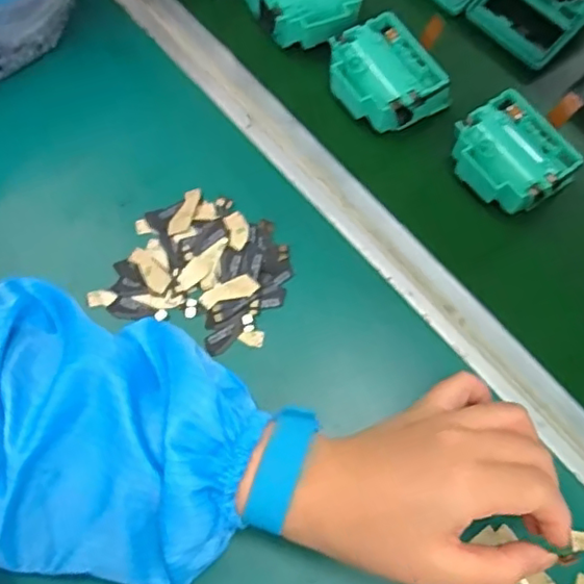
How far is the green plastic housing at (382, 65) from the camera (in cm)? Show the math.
Edge pixels: (344, 31), (422, 120)
True size ≈ 8.7 cm
Size in the image = √((422 - 344)² + (120 - 31)²) = 118 px
Focal length ≈ 630 px
Depth = focal length × true size / size in the image = 630 × 8.7 / 118 = 46.4 cm
